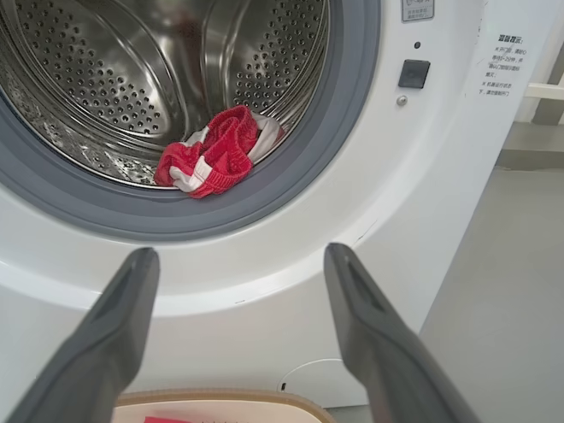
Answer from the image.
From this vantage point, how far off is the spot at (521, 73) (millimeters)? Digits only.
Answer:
346
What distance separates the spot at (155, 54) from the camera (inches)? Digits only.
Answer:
24.8
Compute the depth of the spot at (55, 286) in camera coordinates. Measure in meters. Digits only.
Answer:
0.385
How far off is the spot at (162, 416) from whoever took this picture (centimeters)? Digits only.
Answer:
44.1
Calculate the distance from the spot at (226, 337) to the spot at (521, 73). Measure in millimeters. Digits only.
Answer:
373
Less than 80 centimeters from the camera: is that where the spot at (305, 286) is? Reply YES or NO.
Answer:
YES
